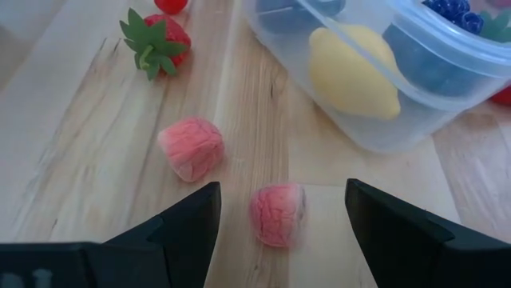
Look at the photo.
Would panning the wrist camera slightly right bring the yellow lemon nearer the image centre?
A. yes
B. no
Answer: A
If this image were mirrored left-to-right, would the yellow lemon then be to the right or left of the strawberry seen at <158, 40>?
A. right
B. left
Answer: B
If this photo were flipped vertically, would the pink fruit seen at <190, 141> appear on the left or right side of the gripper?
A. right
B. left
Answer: B
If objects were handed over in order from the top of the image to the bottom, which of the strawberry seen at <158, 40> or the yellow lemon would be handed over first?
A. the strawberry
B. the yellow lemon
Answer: A
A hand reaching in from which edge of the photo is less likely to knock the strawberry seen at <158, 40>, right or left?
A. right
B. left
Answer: A
